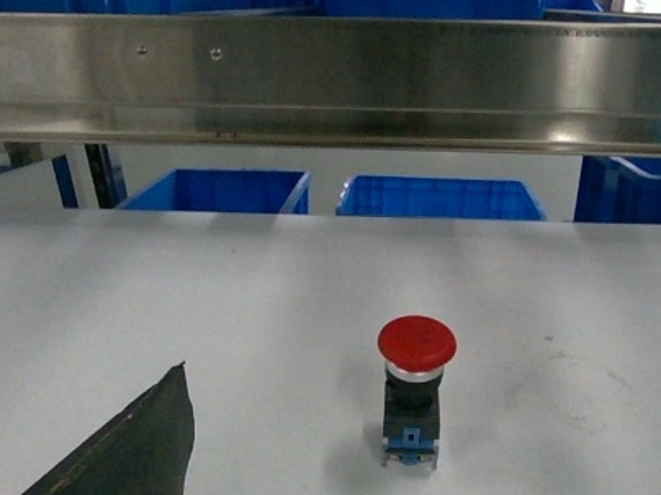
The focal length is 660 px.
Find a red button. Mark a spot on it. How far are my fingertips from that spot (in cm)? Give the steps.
Where the fingertips would meet: at (453, 410), depth ≈ 10.0 cm
Red button: at (418, 343), depth ≈ 32.0 cm
Forward = object depth − fingertip depth = 32.0 − 10.0 = 22.0 cm
Right of the fingertips ≈ 0.2 cm
Down from the fingertips ≈ 1.8 cm
Straight-line distance = √(forward² + right² + down²) = √(22.0² + 0.2² + 1.8²) = 22.1 cm
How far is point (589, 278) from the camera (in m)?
0.52
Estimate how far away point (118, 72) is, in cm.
50.5
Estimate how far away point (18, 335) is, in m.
0.44
